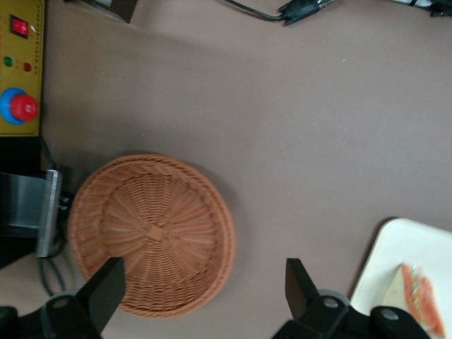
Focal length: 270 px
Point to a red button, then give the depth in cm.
(x=21, y=106), 41.9 cm
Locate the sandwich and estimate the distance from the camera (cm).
(x=417, y=297), 43.5 cm
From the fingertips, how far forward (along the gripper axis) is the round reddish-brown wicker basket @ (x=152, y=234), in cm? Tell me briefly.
About 32.2 cm.
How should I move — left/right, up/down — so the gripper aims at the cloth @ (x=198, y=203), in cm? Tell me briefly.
No cloth in view, so I can't say.
